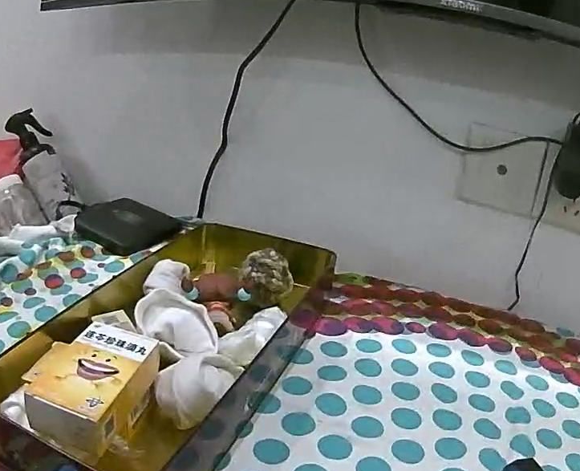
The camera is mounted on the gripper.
range delta the spot at (384, 199) minus the spot at (97, 379) (centimetres): 29.3
the spot at (74, 231) observed depth (centimetres): 58.6
the spot at (243, 127) distance to camera (centimetres): 58.4
depth order the spot at (352, 252) vs the spot at (144, 338) - farther: spot at (352, 252)
